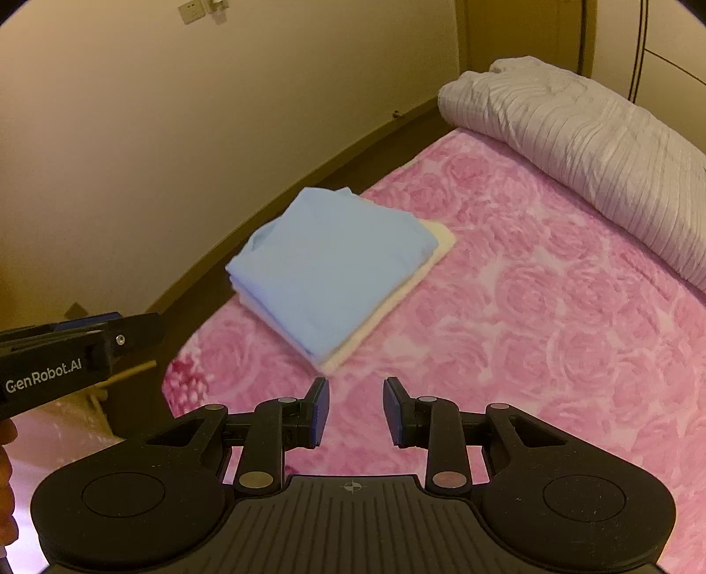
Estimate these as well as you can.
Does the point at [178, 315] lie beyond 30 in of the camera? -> Yes
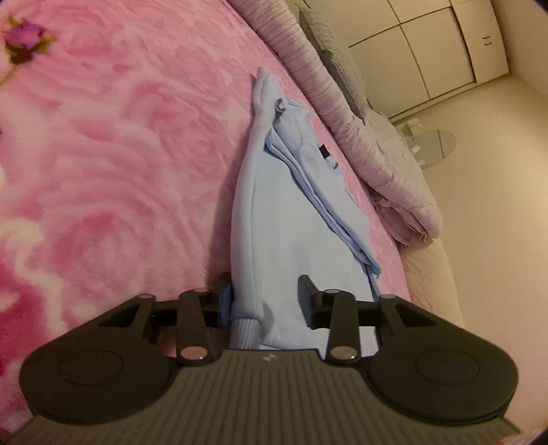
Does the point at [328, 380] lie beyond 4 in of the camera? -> No
